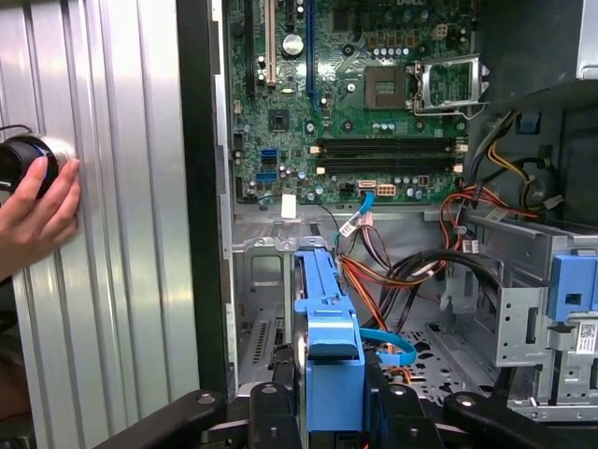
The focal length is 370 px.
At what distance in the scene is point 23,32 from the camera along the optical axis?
0.39 meters

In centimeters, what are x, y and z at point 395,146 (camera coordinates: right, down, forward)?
(10.0, -8.5, 38.1)

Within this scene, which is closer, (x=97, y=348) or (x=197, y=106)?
(x=197, y=106)

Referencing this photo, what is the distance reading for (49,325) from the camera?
17.09 inches

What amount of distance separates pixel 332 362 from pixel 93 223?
0.38m

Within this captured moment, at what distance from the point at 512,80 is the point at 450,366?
26.1 cm

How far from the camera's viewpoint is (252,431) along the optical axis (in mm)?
89

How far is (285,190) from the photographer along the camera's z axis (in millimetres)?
390

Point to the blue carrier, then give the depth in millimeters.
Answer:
(327, 317), 144 millimeters

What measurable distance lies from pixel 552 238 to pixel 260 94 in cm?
28.6

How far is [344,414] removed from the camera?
0.424 ft

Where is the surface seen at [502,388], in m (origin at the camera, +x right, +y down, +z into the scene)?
(0.157, 0.123, 0.283)

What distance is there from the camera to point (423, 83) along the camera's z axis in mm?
369

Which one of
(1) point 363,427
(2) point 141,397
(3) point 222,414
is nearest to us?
(3) point 222,414

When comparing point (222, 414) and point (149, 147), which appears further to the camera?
point (149, 147)

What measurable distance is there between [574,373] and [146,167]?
434 mm

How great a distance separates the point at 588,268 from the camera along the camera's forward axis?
0.817 feet

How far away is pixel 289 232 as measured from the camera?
306 millimetres
